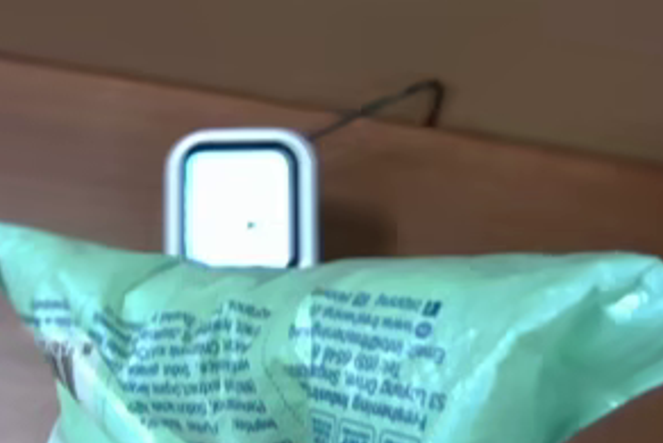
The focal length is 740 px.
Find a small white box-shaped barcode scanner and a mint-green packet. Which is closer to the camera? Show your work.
Small white box-shaped barcode scanner: at (239, 171), depth: about 43.6 cm
Mint-green packet: at (355, 391), depth: about 8.0 cm
Comparison: 8.0 < 43.6
Closer to the camera: mint-green packet
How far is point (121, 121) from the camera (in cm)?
55.0
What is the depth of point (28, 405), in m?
0.467
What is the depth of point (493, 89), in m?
0.488
